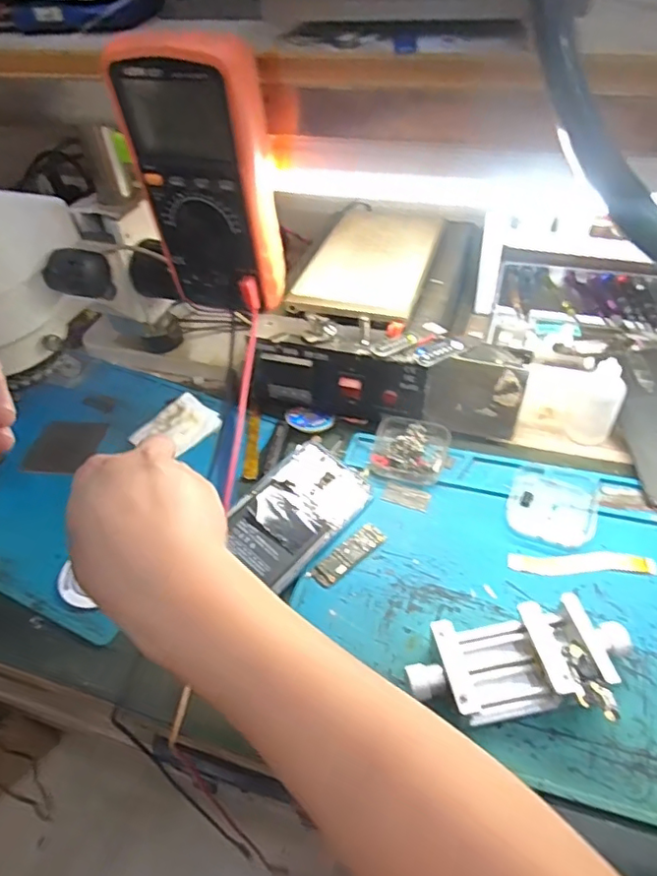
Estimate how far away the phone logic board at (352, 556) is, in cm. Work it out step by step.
Endpoints: (315, 581), (378, 529)
True span ~ 6.3 cm
Span in pixels = sqrt((378 - 315)**2 + (581 - 529)**2) = 82 px
Focal length ~ 560 px
Distance from the camera = focal length * true span / span in pixels = 560 * 6.3 / 82 = 43.0 cm
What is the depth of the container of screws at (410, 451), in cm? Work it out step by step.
Endpoints: (373, 443), (447, 459)
True span ~ 6.6 cm
Span in pixels = sqrt((447 - 373)**2 + (459 - 443)**2) = 76 px
Distance from the camera = focal length * true span / span in pixels = 560 * 6.6 / 76 = 48.6 cm
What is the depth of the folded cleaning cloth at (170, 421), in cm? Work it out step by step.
Endpoints: (133, 445), (194, 395)
True span ~ 7.5 cm
Span in pixels = sqrt((194 - 133)**2 + (445 - 395)**2) = 79 px
Distance from the camera = focal length * true span / span in pixels = 560 * 7.5 / 79 = 53.2 cm
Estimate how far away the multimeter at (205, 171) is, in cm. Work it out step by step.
Endpoints: (173, 32), (228, 310)
True span ~ 19.3 cm
Span in pixels = sqrt((228 - 173)**2 + (310 - 32)**2) = 283 px
Distance from the camera = focal length * true span / span in pixels = 560 * 19.3 / 283 = 38.2 cm
